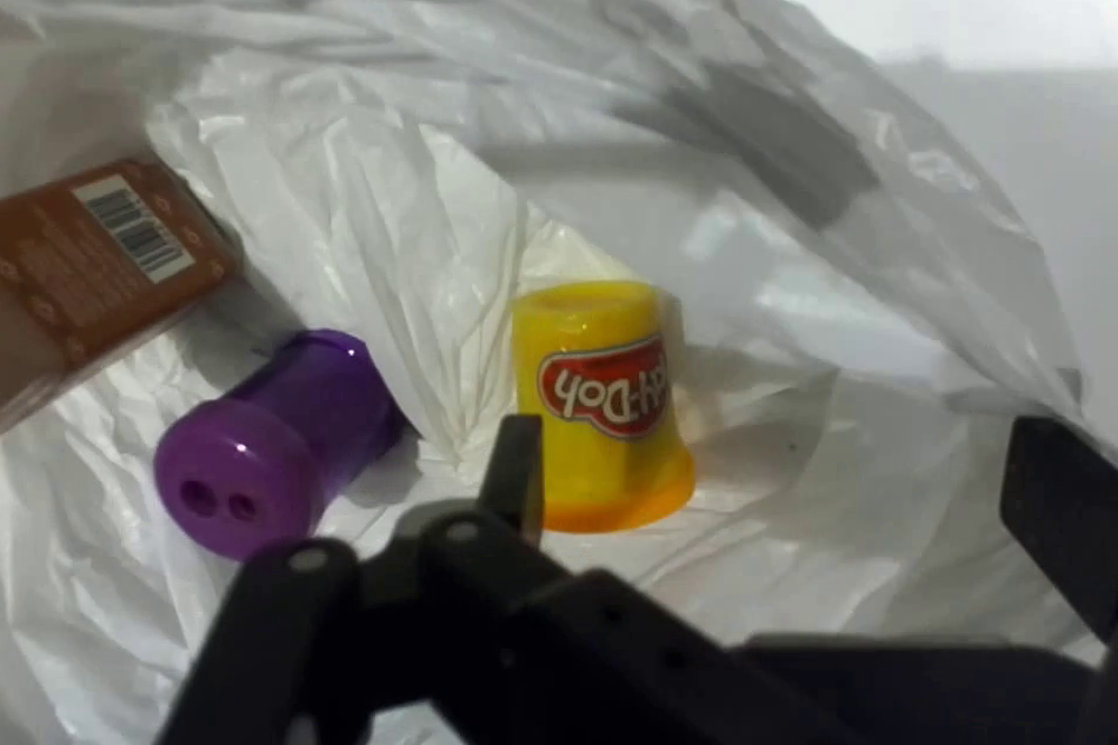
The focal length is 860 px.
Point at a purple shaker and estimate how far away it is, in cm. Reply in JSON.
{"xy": [267, 449], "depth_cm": 21.2}
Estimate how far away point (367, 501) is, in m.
0.273
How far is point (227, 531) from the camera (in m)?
0.220
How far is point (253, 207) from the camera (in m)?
0.240
